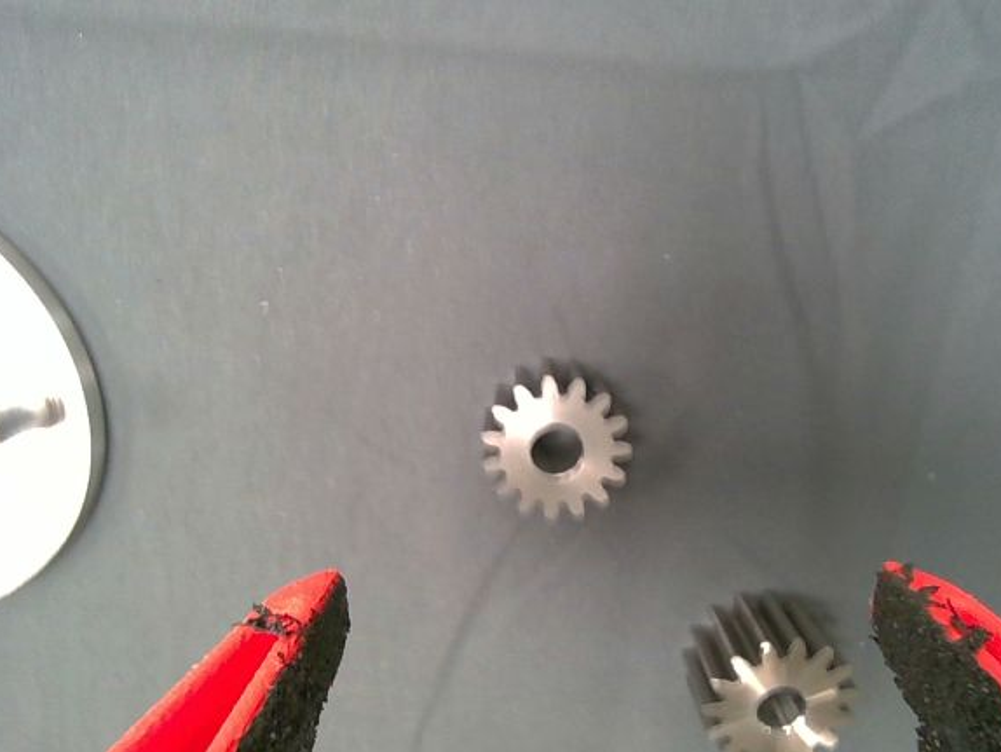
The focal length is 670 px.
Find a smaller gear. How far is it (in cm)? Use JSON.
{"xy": [557, 449], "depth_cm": 19.4}
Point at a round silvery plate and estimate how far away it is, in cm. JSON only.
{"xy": [46, 402], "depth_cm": 20.0}
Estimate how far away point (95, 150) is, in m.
0.19
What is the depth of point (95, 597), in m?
0.22
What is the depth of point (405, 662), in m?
0.23
